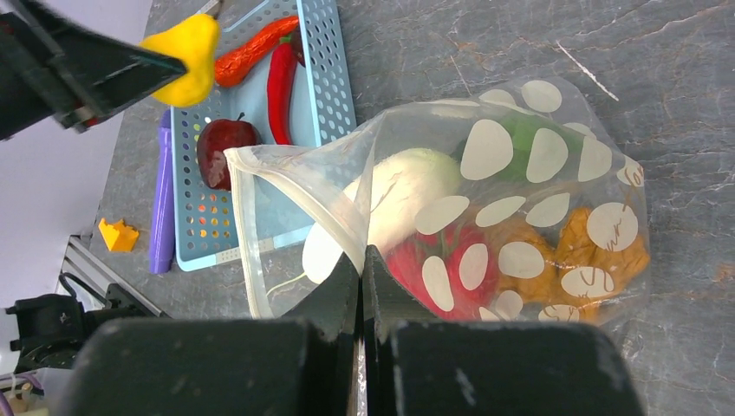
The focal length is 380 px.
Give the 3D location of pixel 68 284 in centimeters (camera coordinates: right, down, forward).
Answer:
(-56.1, 14.2, 70.1)

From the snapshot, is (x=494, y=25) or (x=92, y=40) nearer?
(x=92, y=40)

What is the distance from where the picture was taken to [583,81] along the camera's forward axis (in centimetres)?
28.5

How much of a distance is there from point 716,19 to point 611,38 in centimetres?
5.7

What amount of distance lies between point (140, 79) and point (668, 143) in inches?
15.66

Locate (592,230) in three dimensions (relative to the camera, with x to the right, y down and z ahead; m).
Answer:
(0.143, 0.013, 0.234)

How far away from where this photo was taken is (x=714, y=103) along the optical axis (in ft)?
0.80

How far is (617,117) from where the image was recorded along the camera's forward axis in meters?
0.27

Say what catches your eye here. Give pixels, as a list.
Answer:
- zipper strip (243, 235)
- dotted zip-top bag (520, 173)

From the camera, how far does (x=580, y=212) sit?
235 mm

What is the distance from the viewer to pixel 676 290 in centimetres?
24.2

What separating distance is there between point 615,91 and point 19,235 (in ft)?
3.00

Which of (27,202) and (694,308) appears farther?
(27,202)

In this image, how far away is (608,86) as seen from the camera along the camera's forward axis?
0.905 ft

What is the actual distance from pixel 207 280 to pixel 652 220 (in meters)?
0.48

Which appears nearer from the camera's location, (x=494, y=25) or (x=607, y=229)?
(x=607, y=229)

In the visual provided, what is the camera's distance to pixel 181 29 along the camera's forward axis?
0.34 meters

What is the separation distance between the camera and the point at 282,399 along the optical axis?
0.03 m
